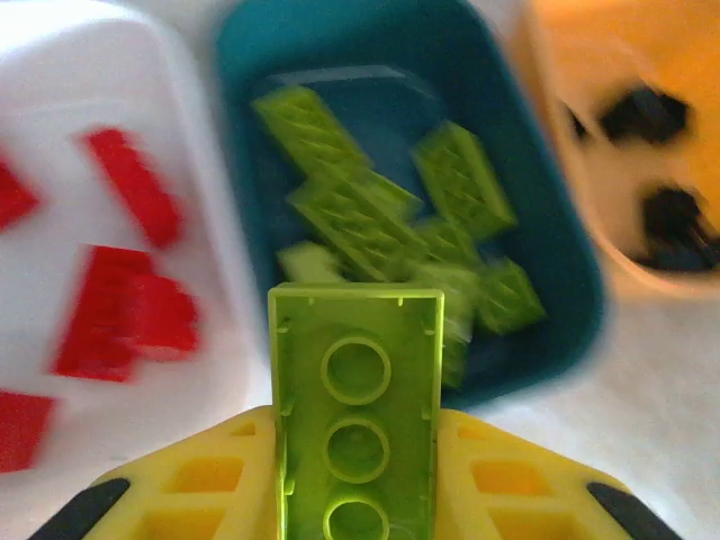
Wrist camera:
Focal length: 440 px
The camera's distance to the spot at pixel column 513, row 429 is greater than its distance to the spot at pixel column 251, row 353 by 7.3 centimetres.
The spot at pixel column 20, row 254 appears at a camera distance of 23.2 centimetres.
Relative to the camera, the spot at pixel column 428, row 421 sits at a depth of 7.7 centimetres.
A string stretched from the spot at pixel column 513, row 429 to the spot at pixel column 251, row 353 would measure 15.9 centimetres.
